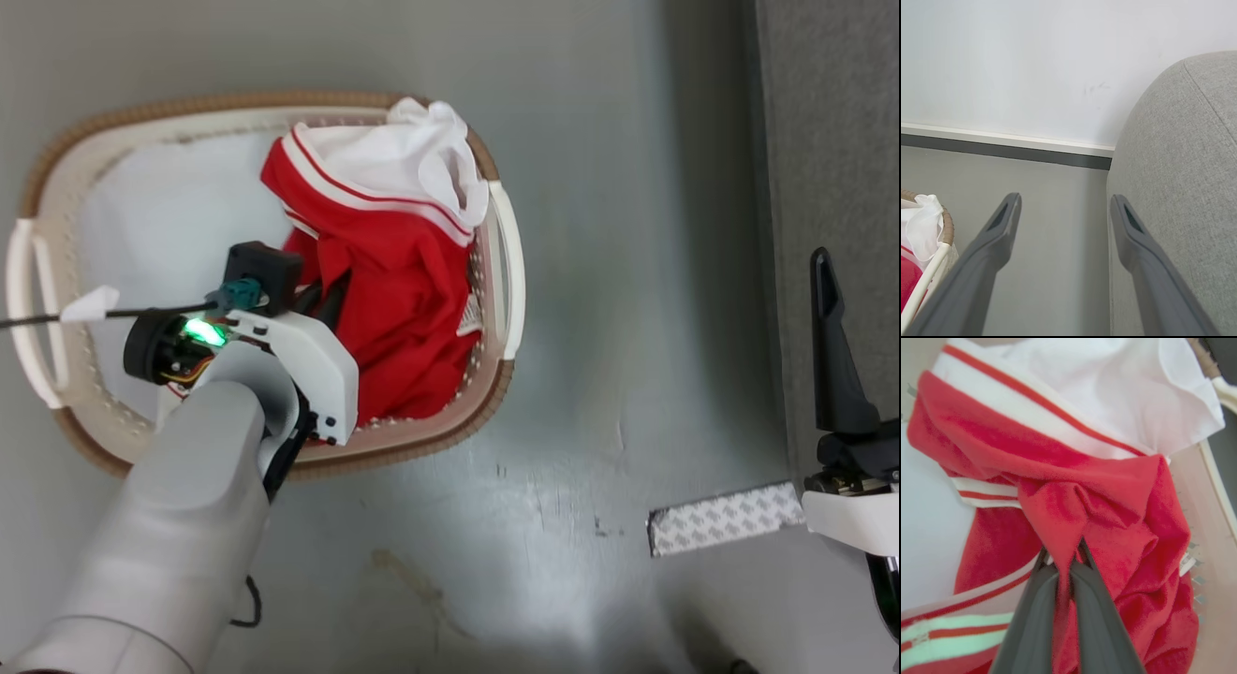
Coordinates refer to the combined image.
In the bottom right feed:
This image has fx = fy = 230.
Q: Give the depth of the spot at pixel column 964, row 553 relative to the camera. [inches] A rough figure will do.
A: Around 6 in.
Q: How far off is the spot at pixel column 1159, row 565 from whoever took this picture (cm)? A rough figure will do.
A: That's 13 cm.
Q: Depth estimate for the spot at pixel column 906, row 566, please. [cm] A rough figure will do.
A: About 13 cm from the camera.
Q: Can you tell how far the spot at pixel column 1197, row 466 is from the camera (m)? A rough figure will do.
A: Roughly 0.13 m.
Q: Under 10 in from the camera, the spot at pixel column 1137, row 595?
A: yes
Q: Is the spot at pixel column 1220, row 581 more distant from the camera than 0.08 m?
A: yes
